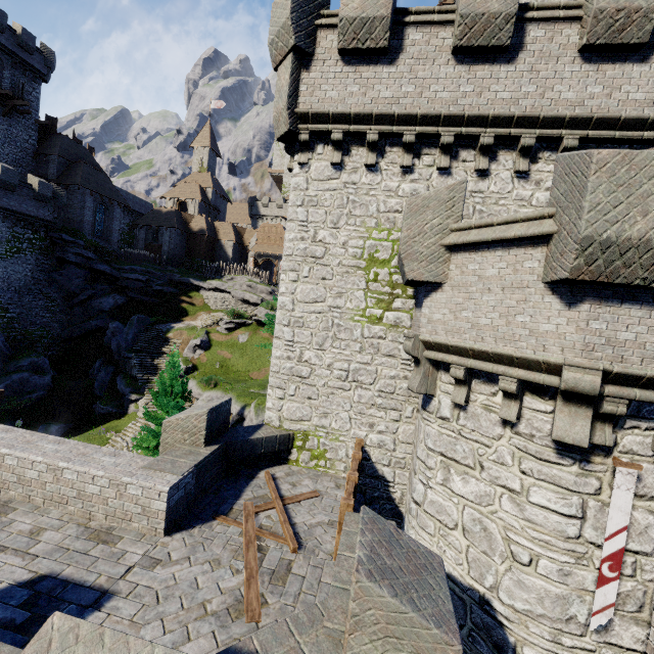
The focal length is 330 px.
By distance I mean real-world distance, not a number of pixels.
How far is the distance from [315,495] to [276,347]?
428 cm

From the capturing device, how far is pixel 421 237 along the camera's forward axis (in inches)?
285

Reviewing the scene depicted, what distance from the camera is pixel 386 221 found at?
30.8 ft

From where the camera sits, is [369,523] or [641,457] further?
[641,457]

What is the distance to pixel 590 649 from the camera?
5.68m

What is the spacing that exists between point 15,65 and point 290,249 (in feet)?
147

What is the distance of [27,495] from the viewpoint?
7.00m

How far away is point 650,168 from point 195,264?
1991 inches

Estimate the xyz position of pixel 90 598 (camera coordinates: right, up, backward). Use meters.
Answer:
(-3.66, -4.20, -5.06)

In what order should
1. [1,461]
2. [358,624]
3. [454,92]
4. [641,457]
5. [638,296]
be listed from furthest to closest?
[454,92] > [1,461] > [641,457] > [638,296] > [358,624]

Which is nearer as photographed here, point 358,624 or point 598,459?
point 358,624

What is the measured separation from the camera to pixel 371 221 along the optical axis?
9461 millimetres

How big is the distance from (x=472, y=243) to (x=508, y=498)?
5.03 meters

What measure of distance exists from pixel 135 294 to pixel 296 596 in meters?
41.0

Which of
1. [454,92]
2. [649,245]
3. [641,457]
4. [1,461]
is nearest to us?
[649,245]

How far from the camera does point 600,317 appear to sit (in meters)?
5.07

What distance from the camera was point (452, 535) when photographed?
283 inches

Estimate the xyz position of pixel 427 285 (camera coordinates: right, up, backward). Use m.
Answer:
(2.34, 0.96, -7.60)

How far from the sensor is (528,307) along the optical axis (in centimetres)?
579

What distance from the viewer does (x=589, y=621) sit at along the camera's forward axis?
5668 mm

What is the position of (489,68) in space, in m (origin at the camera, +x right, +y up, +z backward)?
(4.22, 6.68, -8.46)

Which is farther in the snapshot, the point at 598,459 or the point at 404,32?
the point at 404,32

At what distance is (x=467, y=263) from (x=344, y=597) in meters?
6.14
